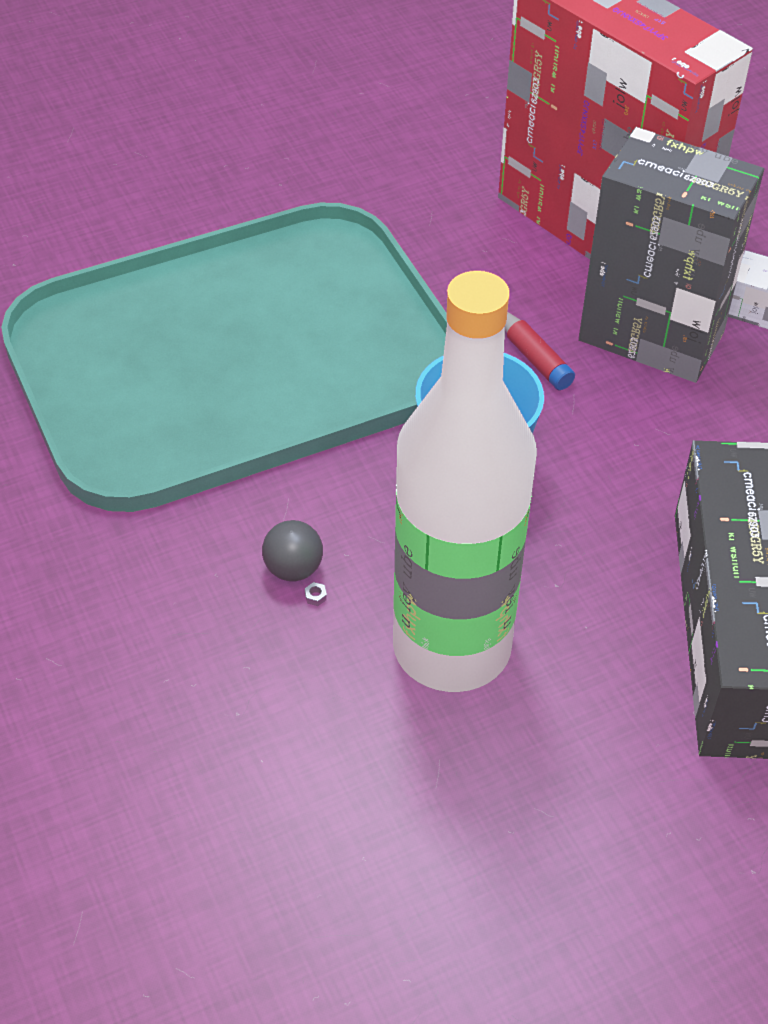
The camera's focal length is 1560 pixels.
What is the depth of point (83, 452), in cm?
108.8
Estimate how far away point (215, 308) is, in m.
1.180
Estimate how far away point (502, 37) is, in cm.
140.9
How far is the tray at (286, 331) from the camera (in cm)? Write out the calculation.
Real size ≈ 30.8 cm
Edge pixels: (34, 415), (426, 285)
Size in pixels = √((426 - 34)² + (415 - 285)²) = 413 px
Depth = focal length × real size / size in pixels = 1560 × 30.8 / 413 = 116.3 cm
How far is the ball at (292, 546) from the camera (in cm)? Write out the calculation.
Real size ≈ 3.9 cm
Edge pixels: (292, 520), (292, 580)
Size in pixels = 580 - 520 = 60 px
Depth = focal length × real size / size in pixels = 1560 × 3.9 / 60 = 101.4 cm
